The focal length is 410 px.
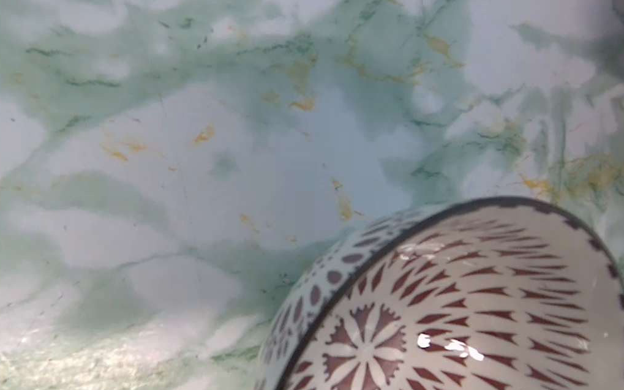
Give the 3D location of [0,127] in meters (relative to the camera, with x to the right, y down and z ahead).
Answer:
(-0.095, -0.020, 0.112)

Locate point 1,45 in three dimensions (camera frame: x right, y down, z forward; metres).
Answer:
(-0.093, -0.042, 0.111)

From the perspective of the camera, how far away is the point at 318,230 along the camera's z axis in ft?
0.543

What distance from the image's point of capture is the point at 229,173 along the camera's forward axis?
0.147 metres

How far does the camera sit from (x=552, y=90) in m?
0.215

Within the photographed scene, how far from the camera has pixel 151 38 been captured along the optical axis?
0.131m

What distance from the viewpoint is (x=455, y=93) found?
0.623ft

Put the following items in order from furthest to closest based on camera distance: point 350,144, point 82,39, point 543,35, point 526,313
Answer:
point 543,35, point 350,144, point 526,313, point 82,39

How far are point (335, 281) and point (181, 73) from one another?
0.088 m

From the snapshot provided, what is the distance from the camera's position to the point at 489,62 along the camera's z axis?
7.74 inches

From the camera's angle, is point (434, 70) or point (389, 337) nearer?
point (389, 337)

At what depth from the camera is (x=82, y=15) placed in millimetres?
121

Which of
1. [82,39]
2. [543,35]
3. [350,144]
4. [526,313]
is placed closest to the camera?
[82,39]

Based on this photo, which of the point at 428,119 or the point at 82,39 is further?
the point at 428,119

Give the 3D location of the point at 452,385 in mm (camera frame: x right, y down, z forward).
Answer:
(48, 63, 152)

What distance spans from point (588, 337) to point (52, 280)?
16.8cm

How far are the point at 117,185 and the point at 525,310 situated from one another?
0.454 ft

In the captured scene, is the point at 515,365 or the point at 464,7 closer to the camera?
the point at 515,365

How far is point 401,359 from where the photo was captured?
155mm

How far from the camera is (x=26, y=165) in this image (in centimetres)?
11.6

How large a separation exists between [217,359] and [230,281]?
29 millimetres

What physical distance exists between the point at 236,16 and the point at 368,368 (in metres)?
0.125
